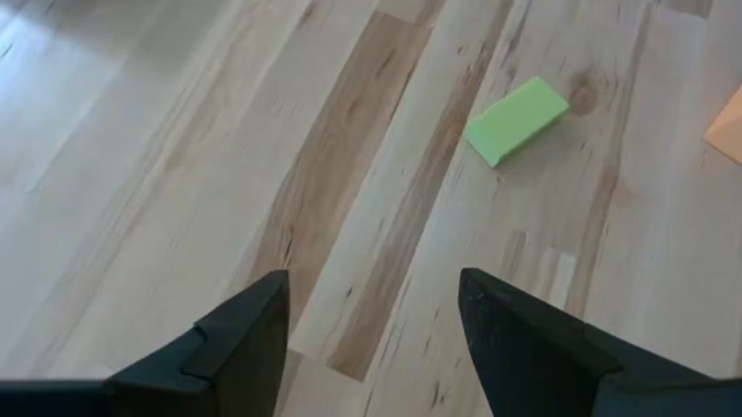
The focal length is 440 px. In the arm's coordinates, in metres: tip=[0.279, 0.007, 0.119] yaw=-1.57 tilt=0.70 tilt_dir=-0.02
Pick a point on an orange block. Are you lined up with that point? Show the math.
Orange block: pixel (737, 135)
Where the gripper would land if it went straight down: (355, 338)
Gap right in the picture ≈ 0.233 m
Gap up in the picture ≈ 0.118 m
Picture right, in the arm's axes = (cos(yaw), sin(yaw)) = (cos(-1.57), sin(-1.57)) = (0.001, -1.000)
Picture up, in the arm's axes = (-sin(yaw), cos(yaw)) = (1.000, 0.001)
Move = gap right * picture right + gap up * picture up = 0.233 * (0.001, -1.000) + 0.118 * (1.000, 0.001) = (0.118, -0.233) m
New position = tip + move = (0.279, 0.007) + (0.118, -0.233) = (0.397, -0.226) m
Length of the move = sqrt(0.118^2 + (-0.233)^2) = 0.261 m
Lined up (within 0.02 m)? 0.261 >= 0.02, so no
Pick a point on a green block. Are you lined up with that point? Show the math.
Green block: pixel (533, 105)
Where the gripper would land if it went straight down: (355, 338)
Gap right in the picture ≈ 0.110 m
Gap up in the picture ≈ 0.136 m
Picture right, in the arm's axes = (cos(yaw), sin(yaw)) = (cos(-1.57), sin(-1.57)) = (0.001, -1.000)
Picture up, in the arm's axes = (-sin(yaw), cos(yaw)) = (1.000, 0.001)
Move = gap right * picture right + gap up * picture up = 0.110 * (0.001, -1.000) + 0.136 * (1.000, 0.001) = (0.136, -0.110) m
New position = tip + move = (0.279, 0.007) + (0.136, -0.110) = (0.415, -0.103) m
Length of the move = sqrt(0.136^2 + (-0.110)^2) = 0.175 m
Lined up (within 0.02 m)? 0.175 >= 0.02, so no
